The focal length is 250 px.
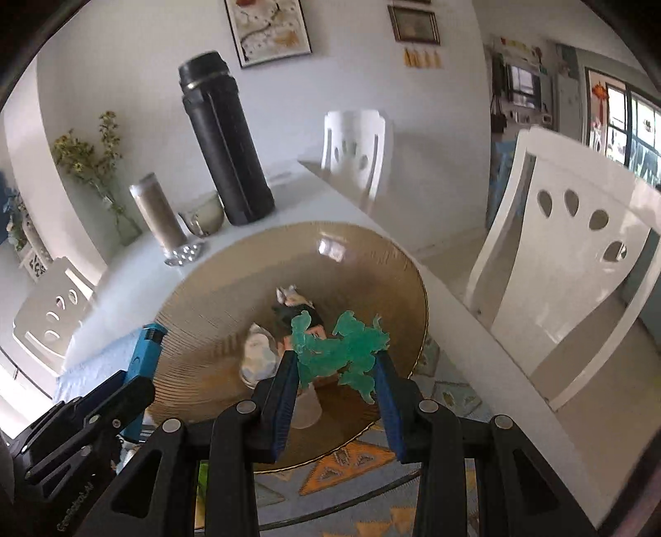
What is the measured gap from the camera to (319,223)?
0.930 ft

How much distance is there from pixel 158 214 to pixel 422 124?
3.537 feet

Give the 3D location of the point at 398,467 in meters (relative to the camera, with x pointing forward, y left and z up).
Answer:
(0.156, -0.049, -0.132)

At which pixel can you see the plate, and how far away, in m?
[198, 330], 0.258 m

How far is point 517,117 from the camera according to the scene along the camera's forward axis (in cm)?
224.6

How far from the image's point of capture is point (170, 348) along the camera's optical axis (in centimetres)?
22.3

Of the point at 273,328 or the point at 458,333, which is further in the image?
the point at 273,328

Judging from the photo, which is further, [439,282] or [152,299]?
[152,299]

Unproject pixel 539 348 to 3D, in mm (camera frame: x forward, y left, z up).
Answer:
(397, -436, -117)

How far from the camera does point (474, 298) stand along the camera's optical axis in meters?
0.544

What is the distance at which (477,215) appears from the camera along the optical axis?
1377 millimetres

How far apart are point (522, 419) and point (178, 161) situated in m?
1.035

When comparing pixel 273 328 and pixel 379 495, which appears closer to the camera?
pixel 379 495

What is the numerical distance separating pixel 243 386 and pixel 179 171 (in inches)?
32.51

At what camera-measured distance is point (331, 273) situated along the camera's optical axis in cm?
29.1

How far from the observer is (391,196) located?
109.8 cm

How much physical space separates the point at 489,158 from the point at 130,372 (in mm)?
1679

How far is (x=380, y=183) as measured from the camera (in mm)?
535
